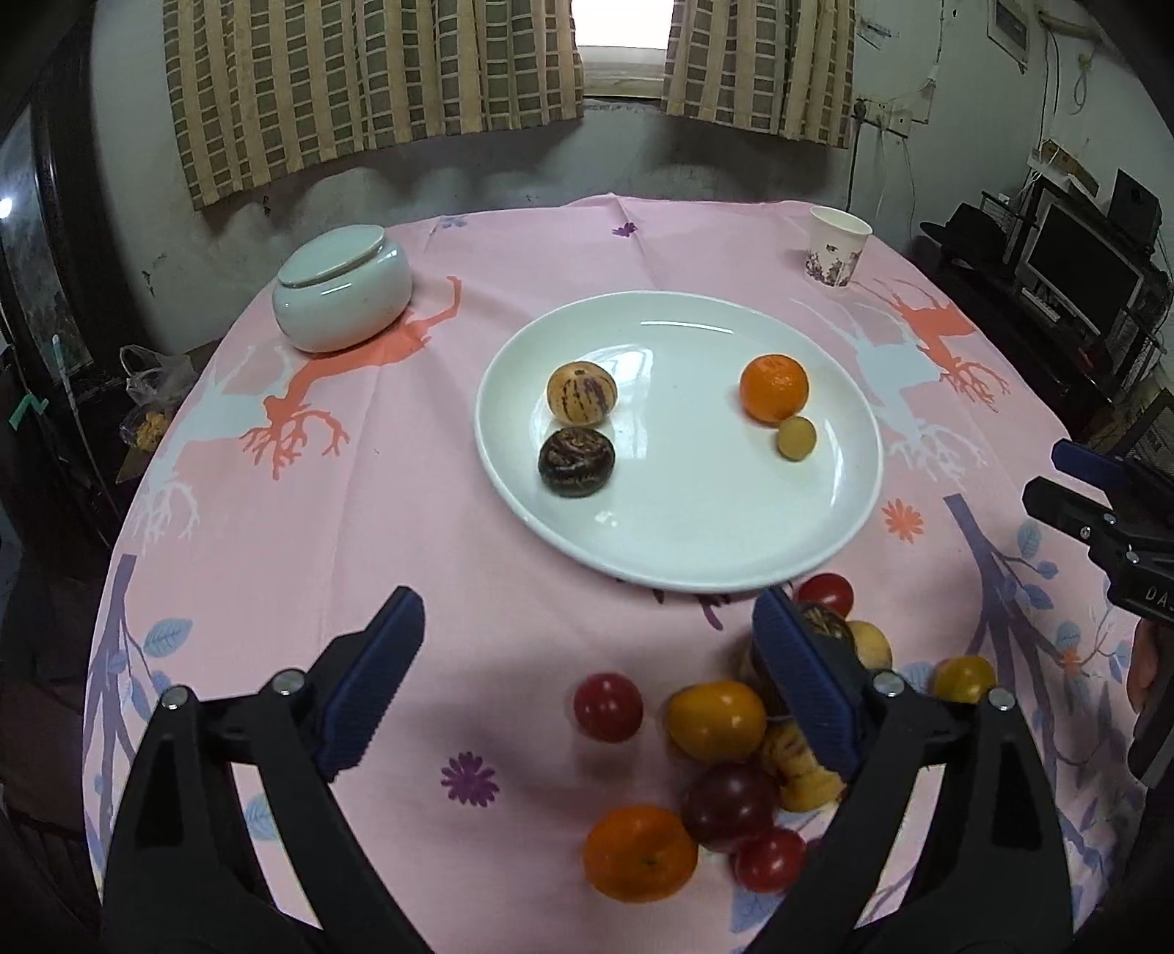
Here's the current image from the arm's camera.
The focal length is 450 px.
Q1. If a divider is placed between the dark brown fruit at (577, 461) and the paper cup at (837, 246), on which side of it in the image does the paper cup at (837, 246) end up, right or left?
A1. Right

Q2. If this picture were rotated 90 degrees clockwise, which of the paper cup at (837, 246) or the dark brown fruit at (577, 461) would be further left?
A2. The dark brown fruit

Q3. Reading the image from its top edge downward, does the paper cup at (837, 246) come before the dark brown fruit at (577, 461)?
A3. Yes

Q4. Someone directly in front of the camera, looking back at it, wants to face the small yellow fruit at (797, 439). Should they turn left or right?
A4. Left

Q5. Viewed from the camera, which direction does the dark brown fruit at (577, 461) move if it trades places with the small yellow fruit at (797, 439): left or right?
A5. Right

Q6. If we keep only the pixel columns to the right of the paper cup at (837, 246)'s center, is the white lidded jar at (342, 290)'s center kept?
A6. No

